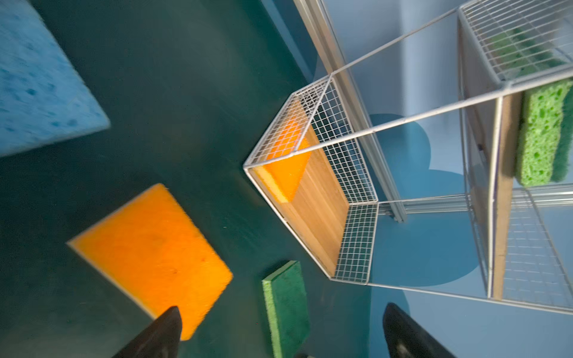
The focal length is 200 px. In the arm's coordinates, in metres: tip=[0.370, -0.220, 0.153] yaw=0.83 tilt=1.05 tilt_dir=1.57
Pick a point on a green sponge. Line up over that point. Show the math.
Green sponge: pixel (283, 284)
Where the gripper would land: (169, 267)
Error right in the image: about 0.153 m
Error up in the image: about -0.044 m
Image right, in the arm's axes = (cos(yaw), sin(yaw)) = (cos(0.83), sin(0.83)) = (0.675, 0.738)
Image up, in the arm's axes = (-sin(yaw), cos(yaw)) = (-0.738, 0.675)
Move = error right * image right + error up * image up = 0.153 * (0.675, 0.738) + (-0.044) * (-0.738, 0.675) = (0.136, 0.083) m
Target = tip + move = (0.370, -0.220) + (0.136, 0.083) = (0.506, -0.137) m
Distance to move = sqrt(0.136^2 + 0.083^2) = 0.159 m
Lined up before moving (within 0.02 m)? 0.159 >= 0.02, so no
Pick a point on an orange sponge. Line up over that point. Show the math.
Orange sponge: pixel (146, 246)
Where the gripper would land: (169, 267)
Error right in the image: about -0.020 m
Error up in the image: about 0.019 m
Image right, in the arm's axes = (cos(yaw), sin(yaw)) = (cos(0.83), sin(0.83)) = (0.675, 0.738)
Image up, in the arm's axes = (-sin(yaw), cos(yaw)) = (-0.738, 0.675)
Move = error right * image right + error up * image up = -0.020 * (0.675, 0.738) + 0.019 * (-0.738, 0.675) = (-0.028, -0.002) m
Target = tip + move = (0.370, -0.220) + (-0.028, -0.002) = (0.342, -0.222) m
Distance to move = sqrt((-0.028)^2 + (-0.002)^2) = 0.028 m
Lined up before moving (within 0.02 m)? 0.028 >= 0.02, so no
